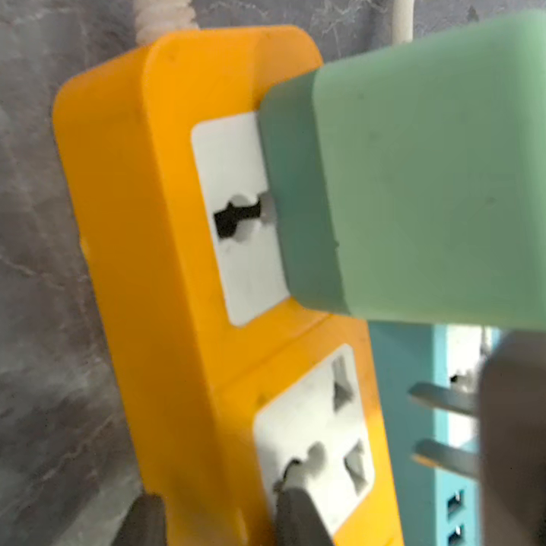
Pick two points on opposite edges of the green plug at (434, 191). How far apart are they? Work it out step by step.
Real size ~ 3.9 cm
Edge pixels: (418, 39), (448, 322)
Apparent size = sqrt((448 - 418)**2 + (322 - 39)**2) = 285 px
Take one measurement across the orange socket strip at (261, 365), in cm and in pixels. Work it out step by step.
Real size ~ 5.6 cm
Edge pixels: (120, 390), (370, 347)
Apparent size = sqrt((370 - 120)**2 + (390 - 347)**2) = 254 px
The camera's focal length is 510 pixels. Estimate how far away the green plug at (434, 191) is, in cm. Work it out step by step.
Depth = focal length * real size / apparent size = 510 * 3.9 / 285 = 7.0 cm
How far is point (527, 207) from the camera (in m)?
0.065
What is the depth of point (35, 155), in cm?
9.8
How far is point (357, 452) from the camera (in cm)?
11.5
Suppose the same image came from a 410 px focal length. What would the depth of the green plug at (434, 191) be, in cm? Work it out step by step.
Depth = focal length * real size / apparent size = 410 * 3.9 / 285 = 5.6 cm
